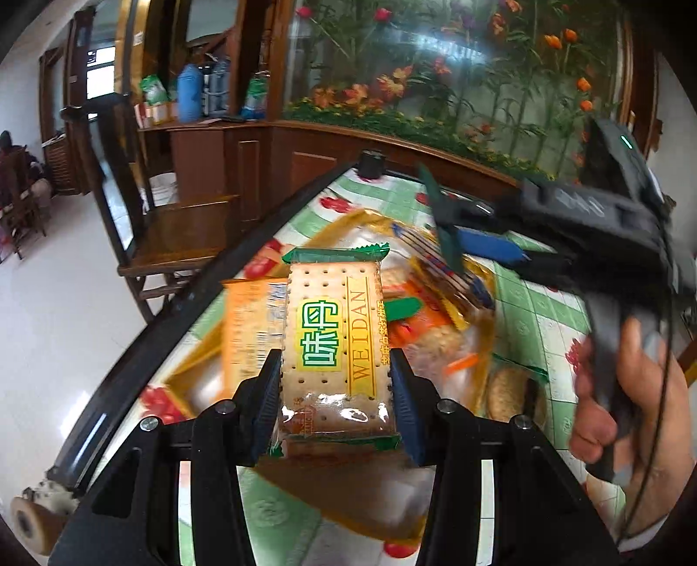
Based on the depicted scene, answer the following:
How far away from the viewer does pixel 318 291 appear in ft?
0.397

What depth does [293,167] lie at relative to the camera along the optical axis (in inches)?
50.88

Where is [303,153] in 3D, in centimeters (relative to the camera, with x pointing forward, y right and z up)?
(122.8, -16.0, 66.6)

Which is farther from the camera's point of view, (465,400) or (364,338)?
(465,400)

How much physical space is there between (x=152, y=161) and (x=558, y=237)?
6.922 ft

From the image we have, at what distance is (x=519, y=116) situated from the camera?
0.858 m

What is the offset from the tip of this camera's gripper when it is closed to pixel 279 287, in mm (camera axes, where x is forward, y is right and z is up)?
(44, -36, 33)

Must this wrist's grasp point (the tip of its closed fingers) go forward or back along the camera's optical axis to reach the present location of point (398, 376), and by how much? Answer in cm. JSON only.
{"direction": "back", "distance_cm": 3.7}

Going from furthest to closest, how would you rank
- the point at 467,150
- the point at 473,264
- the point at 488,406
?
the point at 467,150 → the point at 473,264 → the point at 488,406

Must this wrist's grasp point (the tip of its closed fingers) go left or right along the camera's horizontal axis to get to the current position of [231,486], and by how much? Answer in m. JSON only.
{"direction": "left", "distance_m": 0.024}

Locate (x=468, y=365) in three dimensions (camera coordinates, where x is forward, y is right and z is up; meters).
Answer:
(0.189, 0.106, -0.063)

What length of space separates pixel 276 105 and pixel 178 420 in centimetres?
141.5

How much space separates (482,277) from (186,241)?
0.812 m

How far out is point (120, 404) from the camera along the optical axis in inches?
5.51

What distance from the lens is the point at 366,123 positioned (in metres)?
1.094

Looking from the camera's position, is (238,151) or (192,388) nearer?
(192,388)

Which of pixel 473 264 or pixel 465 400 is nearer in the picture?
pixel 465 400

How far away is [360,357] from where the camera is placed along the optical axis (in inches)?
4.11

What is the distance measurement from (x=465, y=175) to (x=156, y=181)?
189.4 cm

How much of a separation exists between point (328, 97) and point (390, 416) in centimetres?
136.4

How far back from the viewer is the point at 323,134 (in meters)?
1.143

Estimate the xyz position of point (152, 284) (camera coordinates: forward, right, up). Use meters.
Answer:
(0.761, -0.622, 0.003)

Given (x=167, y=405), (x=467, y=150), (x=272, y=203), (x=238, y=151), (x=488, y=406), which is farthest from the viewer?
(x=272, y=203)

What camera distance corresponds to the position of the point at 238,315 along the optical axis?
6.27 inches

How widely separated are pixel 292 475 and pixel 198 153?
4.991 feet

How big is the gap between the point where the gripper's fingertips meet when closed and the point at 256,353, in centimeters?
4.6

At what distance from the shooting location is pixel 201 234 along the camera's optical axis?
0.795 metres
